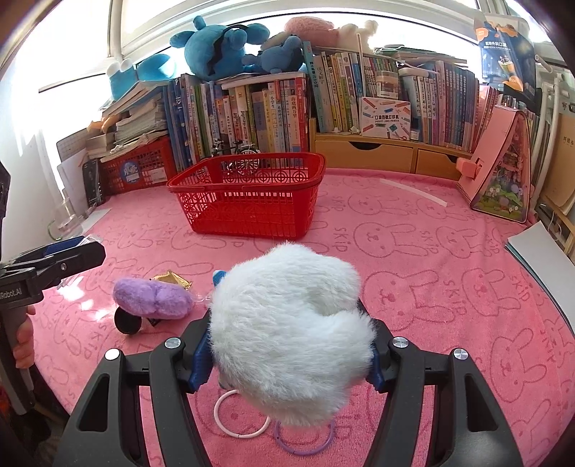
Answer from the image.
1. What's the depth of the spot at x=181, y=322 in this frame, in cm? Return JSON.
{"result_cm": 19.5}
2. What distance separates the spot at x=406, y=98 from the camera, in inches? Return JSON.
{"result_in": 14.9}
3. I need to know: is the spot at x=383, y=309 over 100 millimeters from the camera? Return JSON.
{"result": true}
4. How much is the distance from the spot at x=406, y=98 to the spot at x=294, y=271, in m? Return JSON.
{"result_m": 0.525}
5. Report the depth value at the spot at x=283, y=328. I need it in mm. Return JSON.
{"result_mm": 73}
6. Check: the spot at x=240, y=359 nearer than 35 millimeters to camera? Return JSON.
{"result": false}
